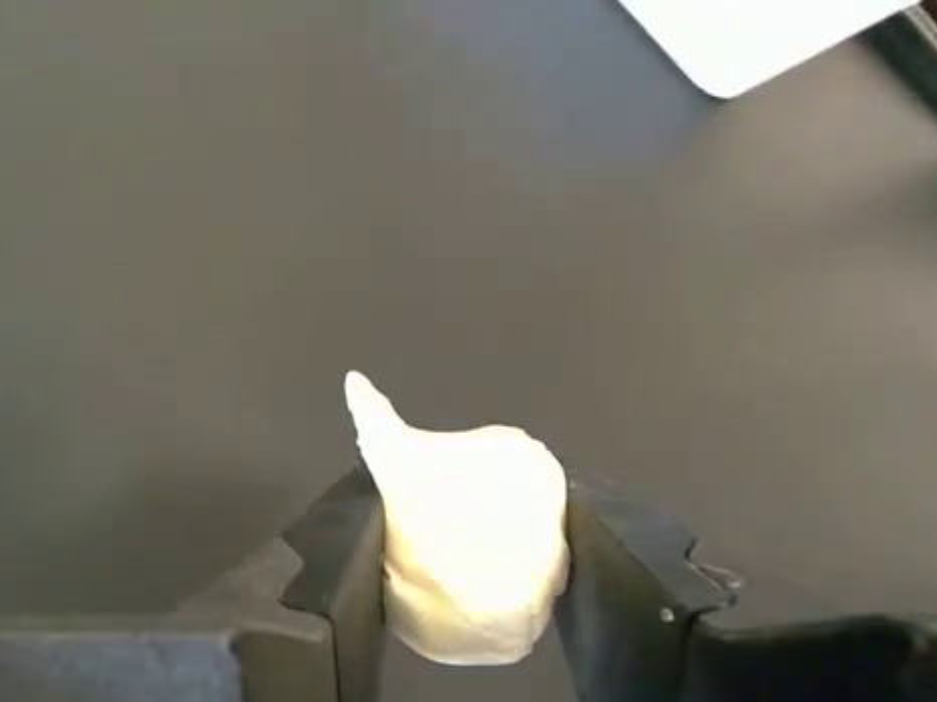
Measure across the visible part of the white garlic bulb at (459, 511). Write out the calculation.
Physical size ≈ 2.5 cm
Edges: (385, 525), (565, 493)
Apparent size = √((565 - 385)² + (525 - 493)²) = 183 px
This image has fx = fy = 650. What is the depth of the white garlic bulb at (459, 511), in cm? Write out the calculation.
Depth = focal length × physical size / apparent size = 650 × 2.5 / 183 = 8.9 cm
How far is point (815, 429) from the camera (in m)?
0.302
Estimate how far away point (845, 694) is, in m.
0.037
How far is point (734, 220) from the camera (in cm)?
30.9
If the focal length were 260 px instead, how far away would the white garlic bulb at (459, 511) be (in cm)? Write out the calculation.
Depth = focal length × physical size / apparent size = 260 × 2.5 / 183 = 3.6 cm
